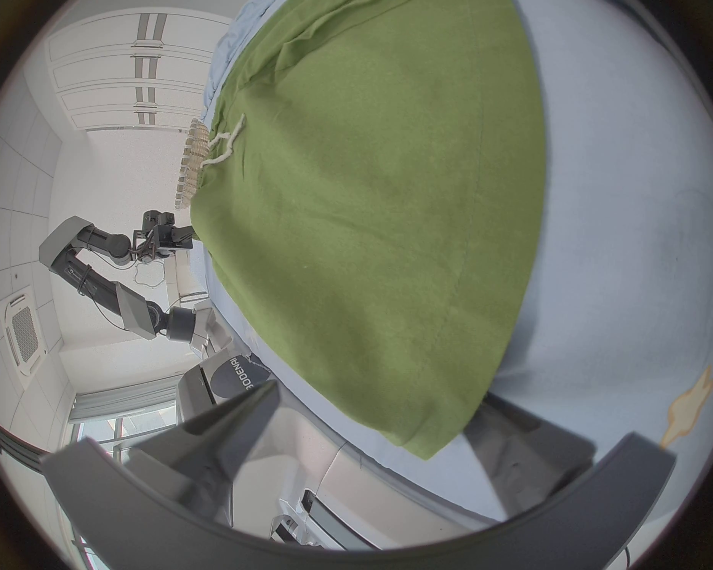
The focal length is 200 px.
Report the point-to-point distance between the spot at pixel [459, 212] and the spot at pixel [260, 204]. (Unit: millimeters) 145 mm
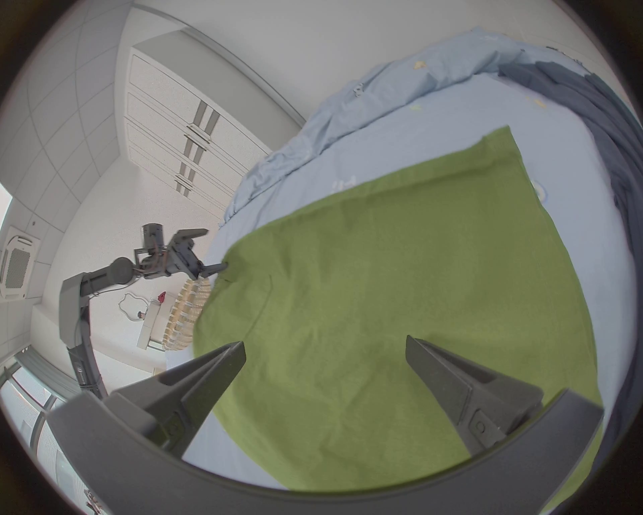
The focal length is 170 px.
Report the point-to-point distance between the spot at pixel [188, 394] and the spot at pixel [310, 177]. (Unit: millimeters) 414 mm
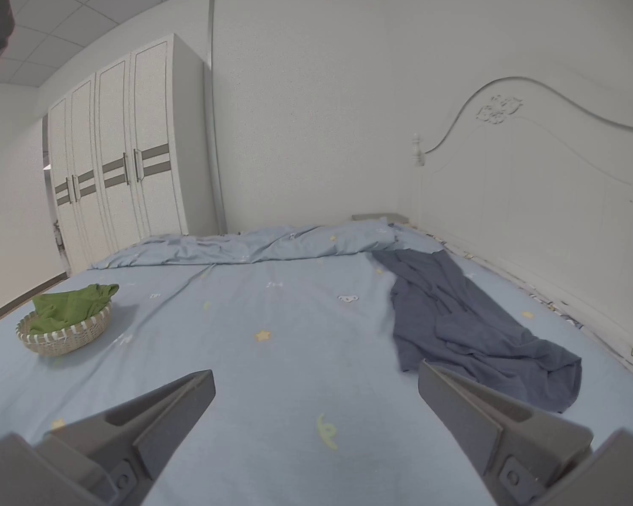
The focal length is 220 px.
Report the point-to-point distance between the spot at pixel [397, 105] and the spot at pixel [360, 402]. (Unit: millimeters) 1902 mm
